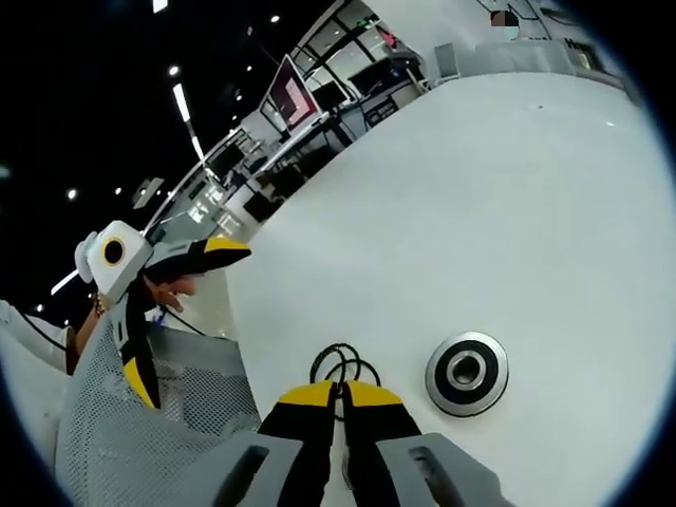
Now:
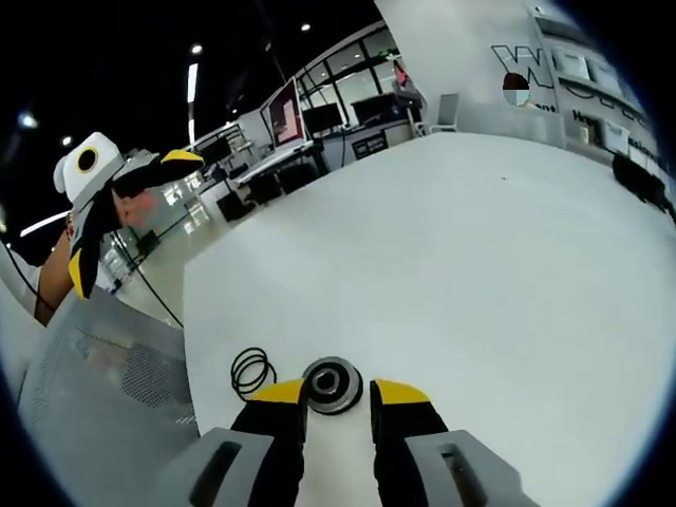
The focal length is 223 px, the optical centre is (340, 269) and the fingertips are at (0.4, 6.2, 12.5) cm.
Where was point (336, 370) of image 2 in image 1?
[478, 351]
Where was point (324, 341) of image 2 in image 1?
[418, 322]
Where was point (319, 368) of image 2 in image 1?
[453, 351]
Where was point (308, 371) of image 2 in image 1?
[436, 358]
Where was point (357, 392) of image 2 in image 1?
[506, 379]
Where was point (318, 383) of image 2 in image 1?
[455, 375]
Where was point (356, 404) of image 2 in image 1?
[501, 397]
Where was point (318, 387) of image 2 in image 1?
[456, 380]
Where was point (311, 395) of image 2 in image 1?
[443, 393]
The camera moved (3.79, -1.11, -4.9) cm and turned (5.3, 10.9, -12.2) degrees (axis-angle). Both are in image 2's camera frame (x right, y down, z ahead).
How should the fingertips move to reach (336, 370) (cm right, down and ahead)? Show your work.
Match in image 1: (478, 351)
Lens distortion: too large to triangulate
Estimated depth ≈ 14.2 cm
Right of the camera ≈ -0.3 cm
Down from the camera ≈ 6.9 cm
From the fingertips = (right, down, depth) − fingertips = (-0.3, 6.9, 14.2) − (0.4, 6.2, 12.5) = (-0.7, 0.7, 1.7) cm
Between the fingers? no
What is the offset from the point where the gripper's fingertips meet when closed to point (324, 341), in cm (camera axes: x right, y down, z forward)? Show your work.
Match in image 1: (418, 322)
Lens distortion: too large to triangulate
Estimated depth ≈ 18.7 cm
Right of the camera ≈ -1.4 cm
Down from the camera ≈ 6.3 cm
From the fingertips = (right, down, depth) − fingertips = (-1.4, 6.3, 18.7) − (0.4, 6.2, 12.5) = (-1.8, 0.1, 6.2) cm
Between the fingers? no
